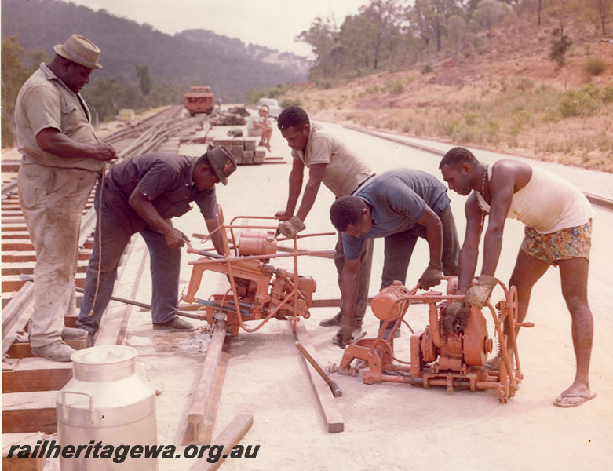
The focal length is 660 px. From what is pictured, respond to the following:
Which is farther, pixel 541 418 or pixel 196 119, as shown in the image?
pixel 196 119

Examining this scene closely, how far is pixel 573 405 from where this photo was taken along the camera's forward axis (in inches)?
167

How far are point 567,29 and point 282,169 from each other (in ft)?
148

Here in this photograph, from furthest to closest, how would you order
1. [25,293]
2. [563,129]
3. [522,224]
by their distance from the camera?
[563,129] > [522,224] > [25,293]

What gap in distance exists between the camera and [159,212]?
5504 millimetres

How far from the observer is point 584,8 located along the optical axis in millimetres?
54719

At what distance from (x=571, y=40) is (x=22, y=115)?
4666 cm

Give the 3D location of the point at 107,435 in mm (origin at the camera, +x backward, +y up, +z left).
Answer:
(-3025, -914, 909)

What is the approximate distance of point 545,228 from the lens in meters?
4.46

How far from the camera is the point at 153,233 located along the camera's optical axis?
18.9ft

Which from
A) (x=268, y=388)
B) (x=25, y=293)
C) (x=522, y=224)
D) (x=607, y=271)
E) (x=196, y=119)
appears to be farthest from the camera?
(x=196, y=119)

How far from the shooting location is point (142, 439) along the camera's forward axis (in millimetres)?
3172

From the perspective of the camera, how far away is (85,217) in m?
9.93

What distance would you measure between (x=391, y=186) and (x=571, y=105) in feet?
83.2

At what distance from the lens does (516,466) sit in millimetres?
3600

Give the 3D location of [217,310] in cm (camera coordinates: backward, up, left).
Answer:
(-580, -66, 79)

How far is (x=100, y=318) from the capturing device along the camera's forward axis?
550 cm

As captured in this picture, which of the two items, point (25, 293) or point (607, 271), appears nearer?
point (25, 293)

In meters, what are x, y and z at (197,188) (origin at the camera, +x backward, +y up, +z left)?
(-5.52, 0.39, 0.91)

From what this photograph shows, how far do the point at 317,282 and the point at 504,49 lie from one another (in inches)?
2243

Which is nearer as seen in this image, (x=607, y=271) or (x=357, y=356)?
(x=357, y=356)

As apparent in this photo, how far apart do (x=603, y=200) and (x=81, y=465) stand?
11.0m

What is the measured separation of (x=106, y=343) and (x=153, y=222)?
103cm
